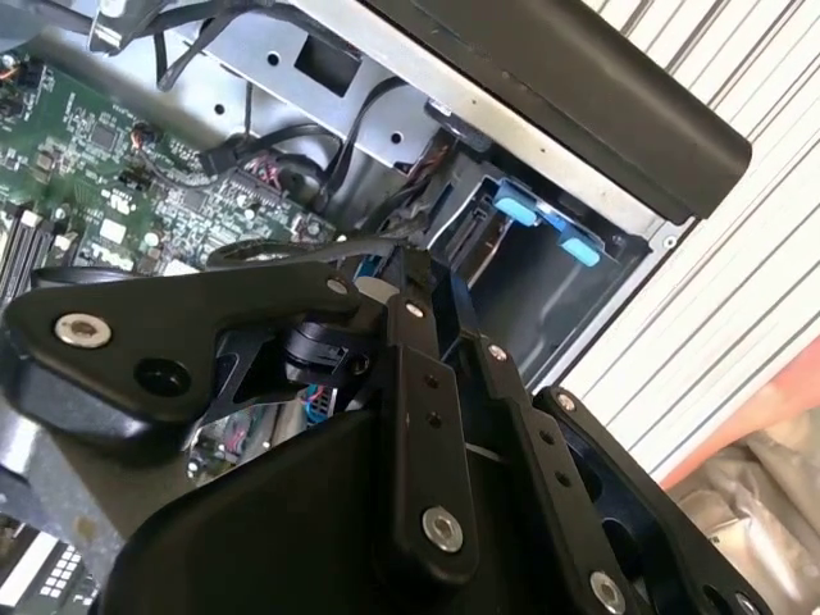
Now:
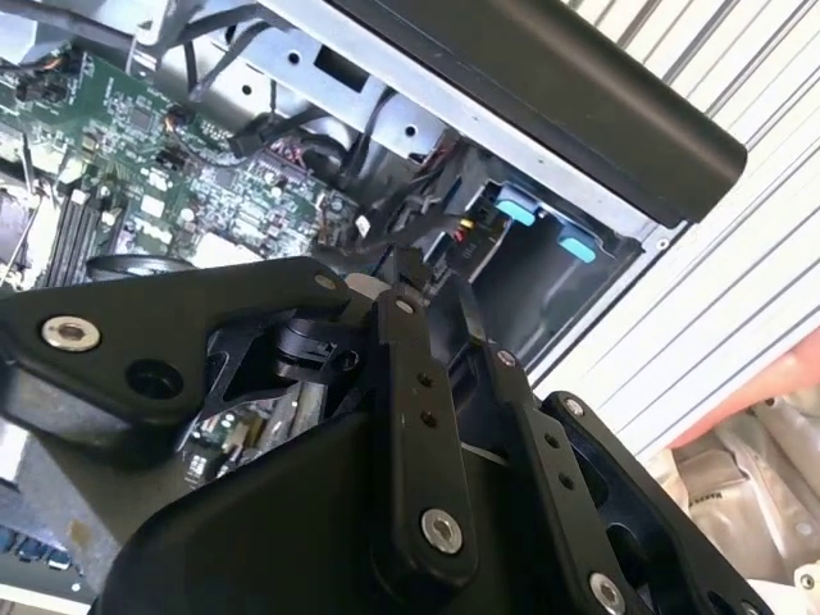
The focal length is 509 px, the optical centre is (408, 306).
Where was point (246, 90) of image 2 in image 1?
[219, 109]
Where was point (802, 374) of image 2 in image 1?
[784, 405]
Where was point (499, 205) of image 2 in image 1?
[497, 204]
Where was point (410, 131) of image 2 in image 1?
[396, 138]
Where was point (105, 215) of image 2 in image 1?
[59, 239]
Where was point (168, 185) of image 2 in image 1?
[131, 208]
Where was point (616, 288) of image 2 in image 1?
[623, 294]
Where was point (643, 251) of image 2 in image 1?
[650, 251]
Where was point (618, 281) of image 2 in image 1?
[624, 285]
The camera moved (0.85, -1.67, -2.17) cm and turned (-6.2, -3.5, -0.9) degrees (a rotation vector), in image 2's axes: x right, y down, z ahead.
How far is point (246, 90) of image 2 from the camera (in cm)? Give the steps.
Match in image 1: (219, 109)
Lens distortion: small
Without the rotation = (219, 109) rotated by (6.2, 3.5, 0.9) degrees = (249, 45)
Disparity in y = 45 − 90 = -45 px
Pixels from centre = 45 − 306 = -261 px
Depth = (focal length × move down − pixels from centre × move ahead) / disparity = (509 × (-1.67) − (-261) × (-2.17)) / (-45) = (-850.03 − 566.37) / (-45) = -1416.4 / (-45) = 31.5 cm
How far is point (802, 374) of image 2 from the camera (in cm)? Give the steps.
Match in image 1: (784, 405)
Lens distortion: small
Without the rotation = (784, 405) rotated by (6.2, 3.5, 0.9) degrees = (826, 358)
Disparity in x = 826 − 802 = 24 px
Pixels from centre = 826 − 408 = 418 px
Depth = (focal length × move right − pixels from centre × move ahead) / disparity = (509 × 0.85 − 418 × (-2.17)) / 24 = (432.65 − (-907.06)) / 24 = 1339.71 / 24 = 55.8 cm
